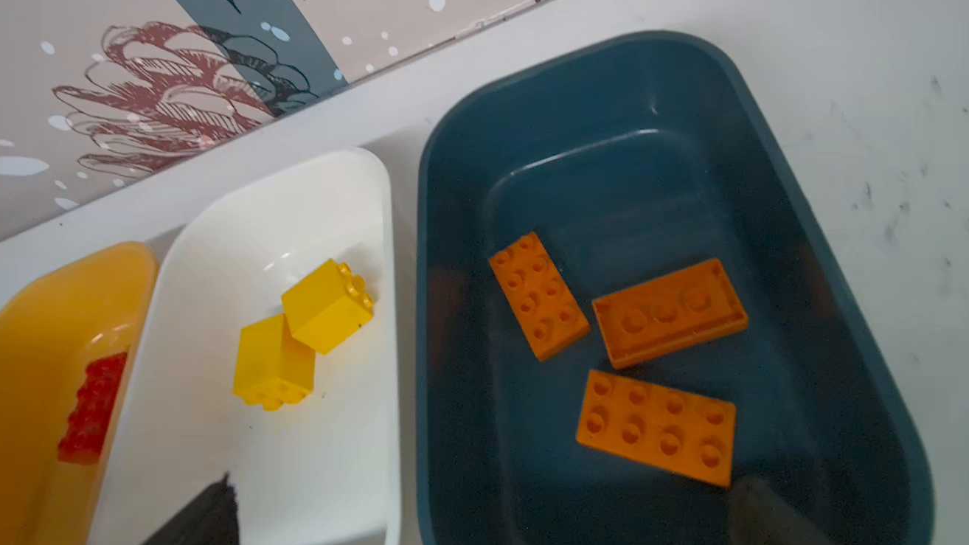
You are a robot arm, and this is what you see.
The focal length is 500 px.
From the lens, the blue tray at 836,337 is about 174 millimetres away.
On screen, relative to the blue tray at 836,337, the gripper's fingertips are lower.
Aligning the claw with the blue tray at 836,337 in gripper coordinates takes 123 millimetres to the right and 23 millimetres down.
